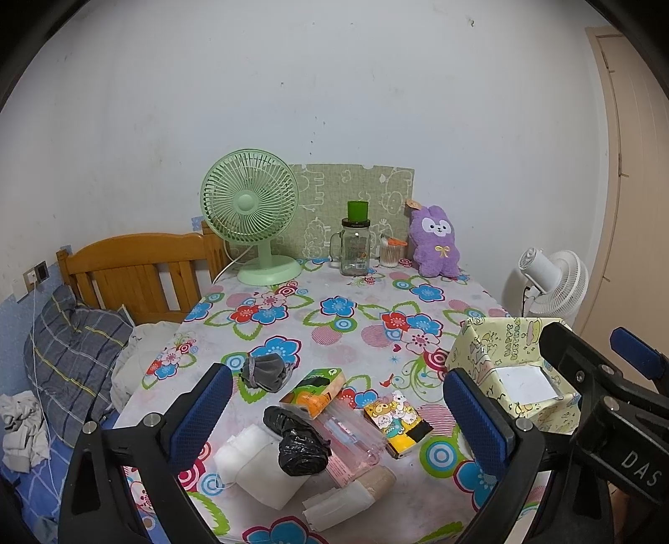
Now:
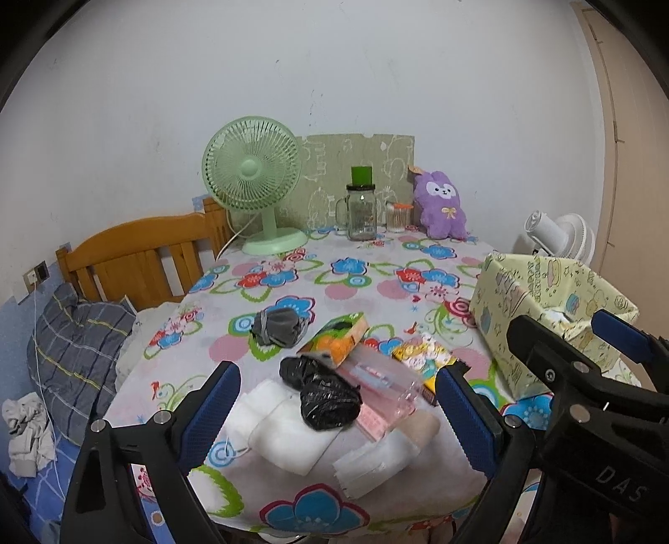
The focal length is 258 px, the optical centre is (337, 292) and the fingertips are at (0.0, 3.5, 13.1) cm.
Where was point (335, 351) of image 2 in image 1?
[312, 406]
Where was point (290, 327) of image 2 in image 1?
[275, 375]
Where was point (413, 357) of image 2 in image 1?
[382, 415]
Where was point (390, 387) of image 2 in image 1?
[356, 444]
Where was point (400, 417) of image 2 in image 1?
[362, 470]
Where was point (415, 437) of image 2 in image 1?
[372, 489]
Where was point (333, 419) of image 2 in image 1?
[305, 469]
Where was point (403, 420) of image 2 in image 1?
[364, 472]
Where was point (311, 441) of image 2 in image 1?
[285, 484]
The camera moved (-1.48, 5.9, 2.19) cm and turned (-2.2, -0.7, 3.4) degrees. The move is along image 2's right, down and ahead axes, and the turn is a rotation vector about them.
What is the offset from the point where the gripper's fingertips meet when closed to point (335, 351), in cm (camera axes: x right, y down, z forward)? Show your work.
Same point in image 1: (312, 406)
Lens distortion: too large to triangulate
Depth ≈ 24.4 cm
Right of the camera = (x − centre x) × depth ÷ focal length = (335 − 337) × 24.4 ÷ 258 = -0.2 cm
Down from the camera = (y − centre y) × depth ÷ focal length = (351 − 292) × 24.4 ÷ 258 = 5.6 cm
From the fingertips = (right, down, depth) − fingertips = (-0.2, 5.6, 24.4) − (0.0, 3.5, 13.1) = (-0.2, 2.1, 11.3) cm
Between the fingers? no
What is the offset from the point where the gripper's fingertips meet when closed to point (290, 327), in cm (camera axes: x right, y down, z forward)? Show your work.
Same point in image 1: (275, 375)
Lens distortion: too large to triangulate
Depth ≈ 29.4 cm
Right of the camera = (x − centre x) × depth ÷ focal length = (290 − 337) × 29.4 ÷ 258 = -5.4 cm
Down from the camera = (y − centre y) × depth ÷ focal length = (327 − 292) × 29.4 ÷ 258 = 4.0 cm
From the fingertips = (right, down, depth) − fingertips = (-5.4, 4.0, 29.4) − (0.0, 3.5, 13.1) = (-5.4, 0.5, 16.3) cm
Between the fingers? no
